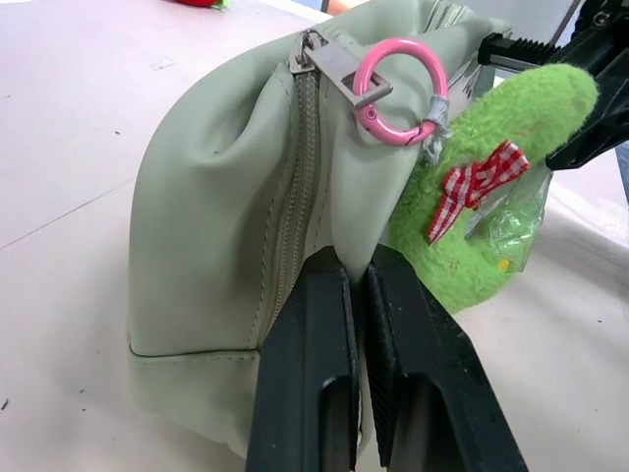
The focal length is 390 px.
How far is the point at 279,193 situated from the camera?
0.329 feet

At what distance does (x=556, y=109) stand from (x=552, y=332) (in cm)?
20.4

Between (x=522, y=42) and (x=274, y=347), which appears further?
(x=522, y=42)

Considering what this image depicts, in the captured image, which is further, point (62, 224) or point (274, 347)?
point (62, 224)

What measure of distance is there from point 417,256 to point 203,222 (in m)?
0.059

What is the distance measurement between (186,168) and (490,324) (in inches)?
8.59

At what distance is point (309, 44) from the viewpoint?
0.316 ft

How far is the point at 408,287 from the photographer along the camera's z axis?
7.0 cm

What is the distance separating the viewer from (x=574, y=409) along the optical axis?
20.7 centimetres

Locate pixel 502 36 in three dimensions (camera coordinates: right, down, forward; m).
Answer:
(0.081, -0.087, 0.166)

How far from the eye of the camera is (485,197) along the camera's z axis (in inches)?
4.05

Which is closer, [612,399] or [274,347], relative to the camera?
[274,347]

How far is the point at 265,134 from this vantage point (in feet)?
0.302

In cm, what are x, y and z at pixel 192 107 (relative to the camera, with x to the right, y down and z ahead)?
(-3.2, -3.3, 9.7)

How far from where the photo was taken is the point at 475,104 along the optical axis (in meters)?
0.100

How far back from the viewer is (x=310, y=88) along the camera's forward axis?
0.306 ft

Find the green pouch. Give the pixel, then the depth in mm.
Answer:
(236, 225), 97 mm

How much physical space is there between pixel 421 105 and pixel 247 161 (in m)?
0.042
